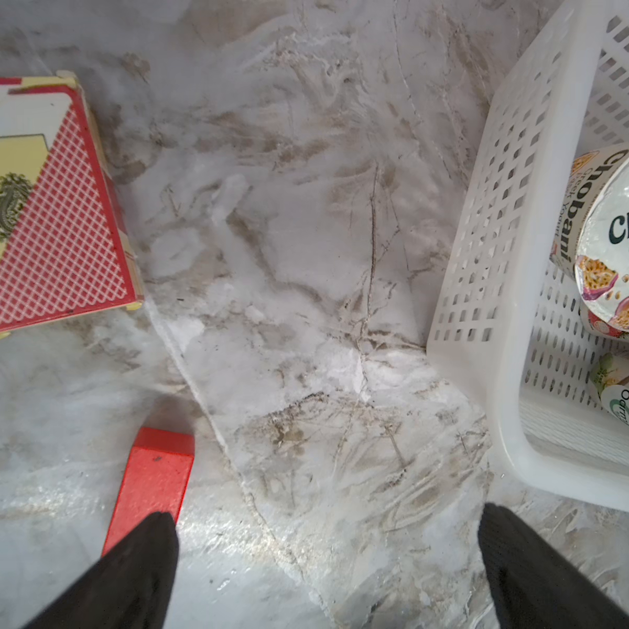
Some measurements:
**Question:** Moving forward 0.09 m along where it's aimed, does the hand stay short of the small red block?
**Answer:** no

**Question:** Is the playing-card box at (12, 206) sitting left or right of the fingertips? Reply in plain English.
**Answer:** In this image, the playing-card box sits on the gripper's left.

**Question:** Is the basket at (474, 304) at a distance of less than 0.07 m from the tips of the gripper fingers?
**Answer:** no

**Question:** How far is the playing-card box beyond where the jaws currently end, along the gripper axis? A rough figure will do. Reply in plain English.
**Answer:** Along the tool axis, the playing-card box sits beyond the tool tip by 0.09 m.

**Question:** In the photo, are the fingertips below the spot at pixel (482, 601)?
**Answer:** No.

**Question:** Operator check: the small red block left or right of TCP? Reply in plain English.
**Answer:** With respect to the fingers, the small red block is located on the left.

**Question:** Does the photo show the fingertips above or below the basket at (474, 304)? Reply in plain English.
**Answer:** The fingertips appear below the basket at (474, 304) in the photo.

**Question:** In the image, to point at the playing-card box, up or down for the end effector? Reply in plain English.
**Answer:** For pointing at the playing-card box, the required shift in the wrist image is up.

